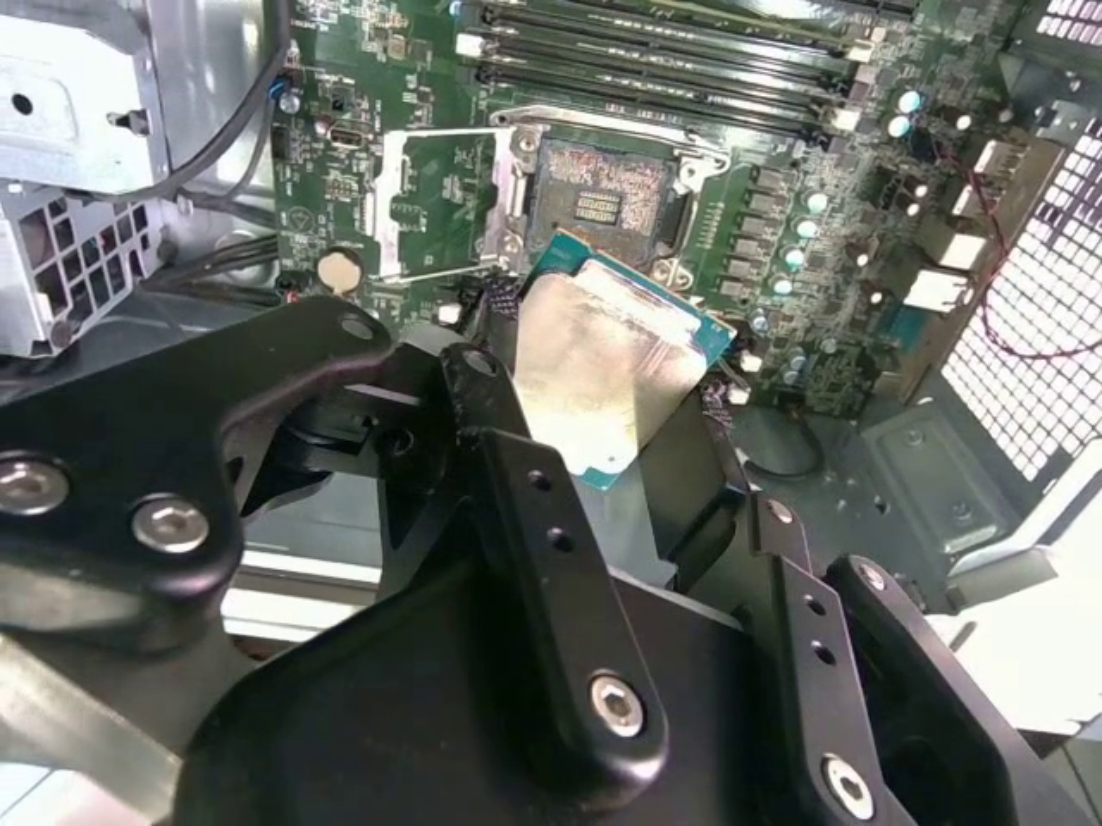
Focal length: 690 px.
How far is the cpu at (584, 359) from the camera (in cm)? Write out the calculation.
Physical span ~ 3.8 cm
Edge pixels: (518, 320), (672, 412)
Span in pixels = sqrt((672 - 518)**2 + (412 - 320)**2) = 179 px
Distance from the camera = focal length * physical span / span in pixels = 690 * 3.8 / 179 = 14.6 cm
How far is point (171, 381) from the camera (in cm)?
7.9
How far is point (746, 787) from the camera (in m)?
0.069
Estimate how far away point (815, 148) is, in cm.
28.5
